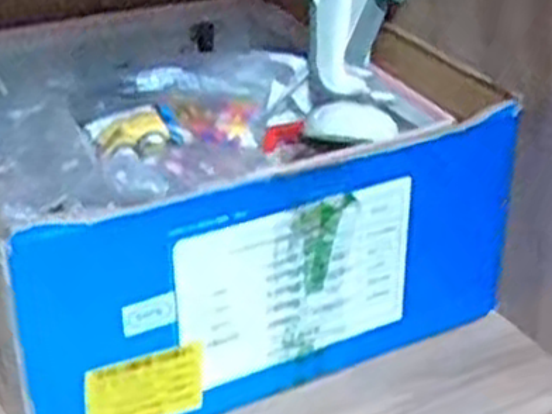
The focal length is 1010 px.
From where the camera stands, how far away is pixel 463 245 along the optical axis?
0.629 m

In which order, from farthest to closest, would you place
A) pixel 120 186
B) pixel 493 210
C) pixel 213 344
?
pixel 493 210 > pixel 213 344 > pixel 120 186

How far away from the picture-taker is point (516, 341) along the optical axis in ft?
2.127

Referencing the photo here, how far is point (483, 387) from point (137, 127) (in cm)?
26.3

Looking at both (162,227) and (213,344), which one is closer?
(162,227)

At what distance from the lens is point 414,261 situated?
61.1 cm

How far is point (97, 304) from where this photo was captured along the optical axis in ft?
1.707

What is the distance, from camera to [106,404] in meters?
0.546

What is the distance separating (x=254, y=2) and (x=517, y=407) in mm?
406

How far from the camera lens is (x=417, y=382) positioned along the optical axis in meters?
0.624

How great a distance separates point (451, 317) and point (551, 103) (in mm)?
152

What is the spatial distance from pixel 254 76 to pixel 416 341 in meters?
0.211

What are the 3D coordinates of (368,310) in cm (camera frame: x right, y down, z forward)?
(5.6, 6.3, 61.0)

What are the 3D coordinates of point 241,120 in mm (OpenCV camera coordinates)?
(-21, -54, 628)

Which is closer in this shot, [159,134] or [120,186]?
[120,186]

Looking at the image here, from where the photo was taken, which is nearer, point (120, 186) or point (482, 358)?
point (120, 186)

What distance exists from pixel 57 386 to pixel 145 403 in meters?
0.054

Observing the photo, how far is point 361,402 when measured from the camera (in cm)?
61.3

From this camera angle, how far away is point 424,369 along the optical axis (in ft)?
2.076

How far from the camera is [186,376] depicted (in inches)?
22.26

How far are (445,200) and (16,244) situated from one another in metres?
0.255

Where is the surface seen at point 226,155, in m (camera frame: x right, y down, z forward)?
(-0.029, -0.030, 0.590)

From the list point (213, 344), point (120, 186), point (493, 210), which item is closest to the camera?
point (120, 186)
